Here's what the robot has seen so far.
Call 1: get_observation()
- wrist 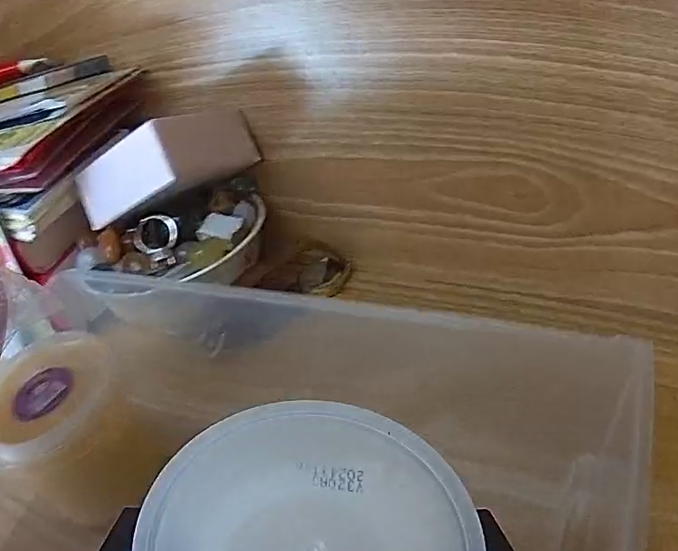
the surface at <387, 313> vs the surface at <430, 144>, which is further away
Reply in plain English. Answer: Comparing the surface at <387, 313> with the surface at <430, 144>, the object at greater depth is the surface at <430, 144>.
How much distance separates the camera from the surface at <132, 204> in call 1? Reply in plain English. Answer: Relative to the camera, the surface at <132, 204> in call 1 sits at a depth of 27.3 cm.
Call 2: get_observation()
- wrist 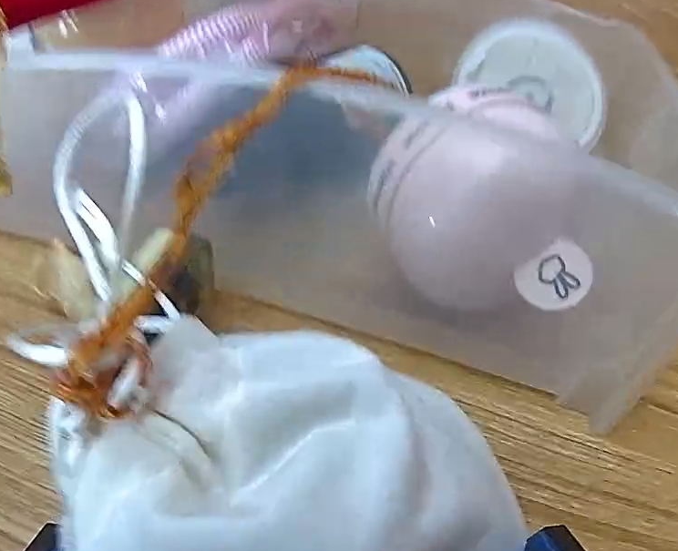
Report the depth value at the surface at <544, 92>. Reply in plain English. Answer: The distance from the camera to the surface at <544, 92> comes out to 20.9 cm.
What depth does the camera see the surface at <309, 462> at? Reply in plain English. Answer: From where the picture was taken, the surface at <309, 462> is about 8.6 cm away.
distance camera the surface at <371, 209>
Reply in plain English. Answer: The surface at <371, 209> appears at a camera distance of 12.9 cm.
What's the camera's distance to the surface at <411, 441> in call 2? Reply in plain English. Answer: In camera coordinates, the surface at <411, 441> in call 2 has a depth of 9.2 cm.
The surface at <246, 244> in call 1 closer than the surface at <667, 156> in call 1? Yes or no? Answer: no
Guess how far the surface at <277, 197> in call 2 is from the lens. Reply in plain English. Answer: From where the picture was taken, the surface at <277, 197> in call 2 is about 13.6 cm away.
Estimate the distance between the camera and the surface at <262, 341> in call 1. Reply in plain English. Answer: In camera coordinates, the surface at <262, 341> in call 1 has a depth of 22.3 cm.
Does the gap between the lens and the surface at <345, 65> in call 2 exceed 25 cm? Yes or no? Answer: no
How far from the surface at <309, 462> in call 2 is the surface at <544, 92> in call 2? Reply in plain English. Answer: The distance from the surface at <544, 92> in call 2 to the surface at <309, 462> in call 2 is 18.4 cm.
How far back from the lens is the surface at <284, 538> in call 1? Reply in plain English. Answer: The camera sees the surface at <284, 538> in call 1 at a depth of 8.8 cm.
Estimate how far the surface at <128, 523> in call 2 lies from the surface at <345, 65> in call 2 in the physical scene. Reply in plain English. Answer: A straight line from the surface at <345, 65> in call 2 to the surface at <128, 523> in call 2 would be 16.9 cm long.
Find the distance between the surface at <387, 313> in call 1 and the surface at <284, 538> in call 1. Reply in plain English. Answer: The direct distance between the surface at <387, 313> in call 1 and the surface at <284, 538> in call 1 works out to 11.0 cm.
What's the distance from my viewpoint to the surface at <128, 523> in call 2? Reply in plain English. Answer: Looking through the camera, the surface at <128, 523> in call 2 is about 7.4 cm away.
